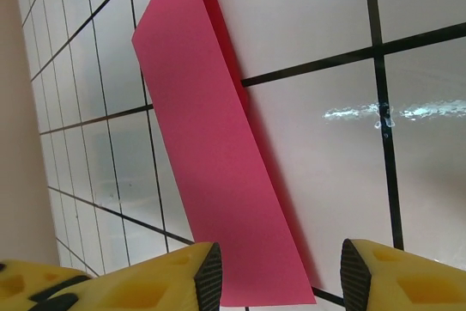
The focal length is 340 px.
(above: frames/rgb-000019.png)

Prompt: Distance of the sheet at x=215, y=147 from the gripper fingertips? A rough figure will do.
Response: 0.11 m

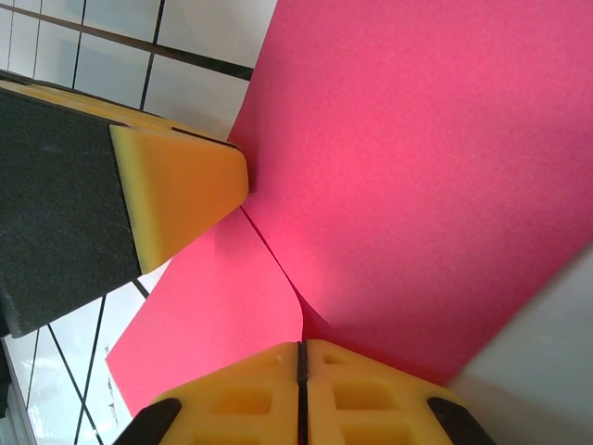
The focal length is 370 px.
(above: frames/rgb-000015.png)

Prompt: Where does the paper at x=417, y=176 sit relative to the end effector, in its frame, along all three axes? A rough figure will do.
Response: Right by 0.02 m, up by 0.05 m, forward by 0.01 m

